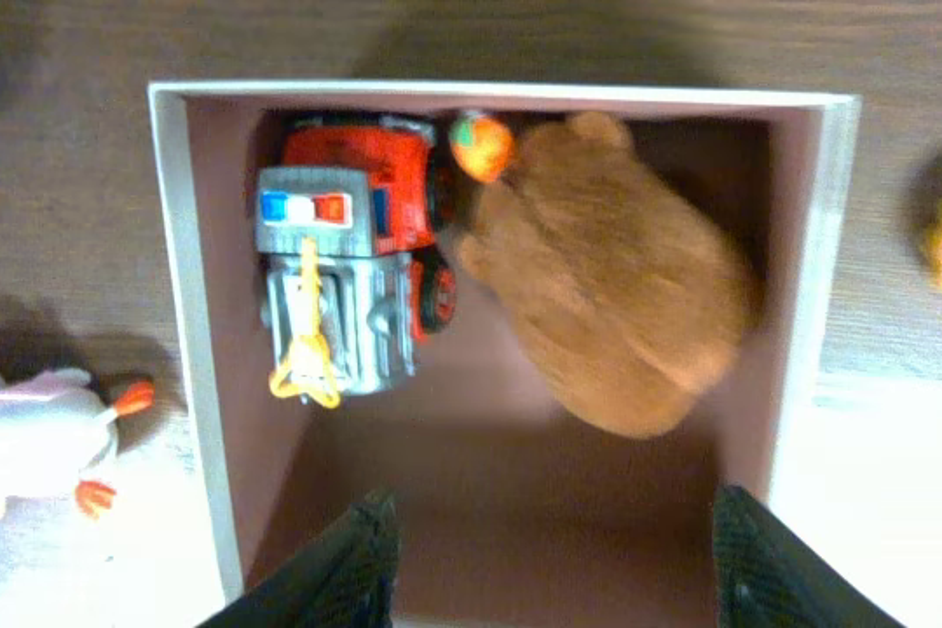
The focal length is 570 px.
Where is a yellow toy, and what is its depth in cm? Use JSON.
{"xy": [304, 375], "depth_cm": 19.6}
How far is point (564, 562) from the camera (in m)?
0.260
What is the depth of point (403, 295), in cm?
21.1
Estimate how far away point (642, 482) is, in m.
0.271
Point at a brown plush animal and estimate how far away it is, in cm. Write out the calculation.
Pixel: (618, 276)
Edges: (507, 171), (705, 387)
Apparent size = sqrt((705 - 507)**2 + (387 - 171)**2) = 293 px
Actual size ~ 9.5 cm
Depth = focal length * actual size / apparent size = 570 * 9.5 / 293 = 18.5 cm
